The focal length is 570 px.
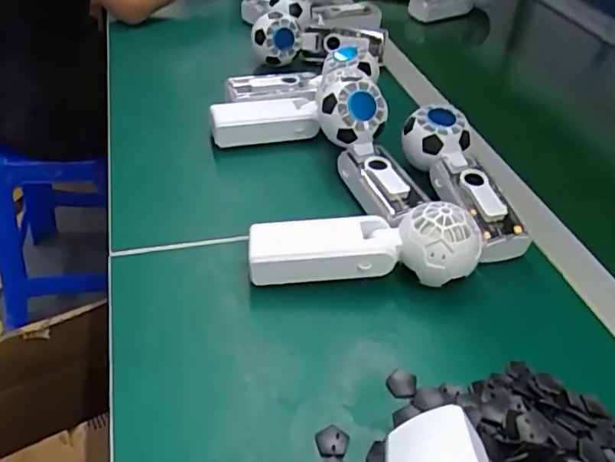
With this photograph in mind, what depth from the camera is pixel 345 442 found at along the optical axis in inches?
13.11

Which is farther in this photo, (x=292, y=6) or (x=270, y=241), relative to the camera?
(x=292, y=6)

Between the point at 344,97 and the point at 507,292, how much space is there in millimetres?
223

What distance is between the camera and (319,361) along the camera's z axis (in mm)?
379

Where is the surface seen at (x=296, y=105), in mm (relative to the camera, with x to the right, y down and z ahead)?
(-12, -133, 599)

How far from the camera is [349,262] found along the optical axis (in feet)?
1.36

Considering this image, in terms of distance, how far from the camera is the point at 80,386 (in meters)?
0.98

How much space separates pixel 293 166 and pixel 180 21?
1.261 feet

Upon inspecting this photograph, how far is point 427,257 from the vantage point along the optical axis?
410mm

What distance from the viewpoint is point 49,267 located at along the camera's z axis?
1.58 m

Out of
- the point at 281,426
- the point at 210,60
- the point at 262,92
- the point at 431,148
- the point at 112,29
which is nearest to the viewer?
the point at 281,426

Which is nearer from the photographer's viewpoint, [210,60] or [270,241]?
[270,241]

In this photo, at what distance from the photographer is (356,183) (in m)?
0.52

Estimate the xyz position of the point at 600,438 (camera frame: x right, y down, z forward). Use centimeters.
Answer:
(17.1, 12.1, 33.2)

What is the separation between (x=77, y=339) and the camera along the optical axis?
917 mm

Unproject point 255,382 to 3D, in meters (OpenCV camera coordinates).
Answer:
(-0.034, 0.097, 0.366)

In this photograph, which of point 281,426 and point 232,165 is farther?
point 232,165

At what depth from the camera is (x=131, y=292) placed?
417 mm

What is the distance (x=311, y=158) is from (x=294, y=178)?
2.7 centimetres

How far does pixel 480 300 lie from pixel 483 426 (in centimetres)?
12.9

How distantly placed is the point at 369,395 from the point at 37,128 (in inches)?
38.94

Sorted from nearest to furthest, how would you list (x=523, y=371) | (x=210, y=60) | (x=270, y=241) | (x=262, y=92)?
(x=523, y=371) → (x=270, y=241) → (x=262, y=92) → (x=210, y=60)

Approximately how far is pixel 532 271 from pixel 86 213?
4.300ft
